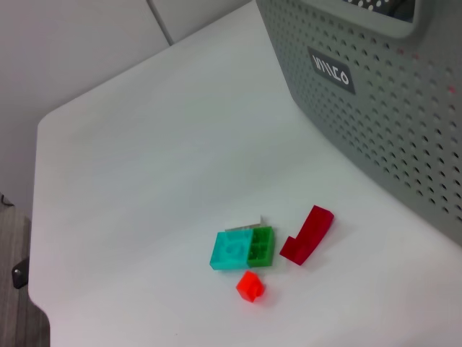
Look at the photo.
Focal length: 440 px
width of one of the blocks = 0.034m.
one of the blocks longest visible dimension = 0.050m.
